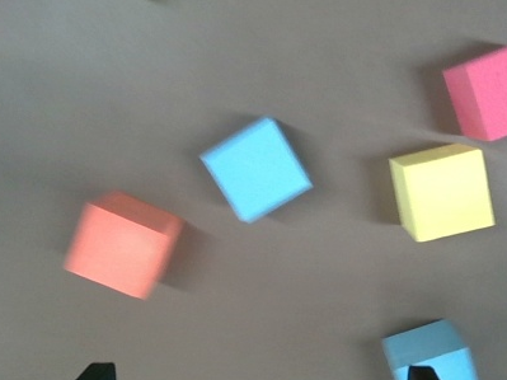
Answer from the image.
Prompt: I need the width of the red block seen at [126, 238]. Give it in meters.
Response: Approximately 0.075 m.

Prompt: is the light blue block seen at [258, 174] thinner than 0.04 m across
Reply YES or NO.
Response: NO.

